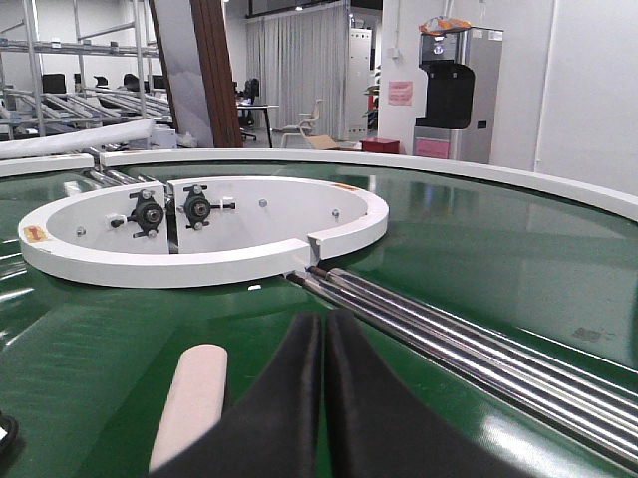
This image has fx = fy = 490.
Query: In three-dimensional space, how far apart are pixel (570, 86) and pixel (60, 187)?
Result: The straight-line distance between pixel (570, 86) and pixel (60, 187) is 3.15 m.
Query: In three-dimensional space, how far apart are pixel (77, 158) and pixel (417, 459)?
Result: The straight-line distance between pixel (77, 158) and pixel (417, 459) is 1.60 m.
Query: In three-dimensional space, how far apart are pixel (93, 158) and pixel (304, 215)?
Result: The straight-line distance between pixel (93, 158) and pixel (304, 215) is 0.76 m.
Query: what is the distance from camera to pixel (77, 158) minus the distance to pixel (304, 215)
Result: Relative to pixel (304, 215), pixel (77, 158) is further back by 0.33 m.
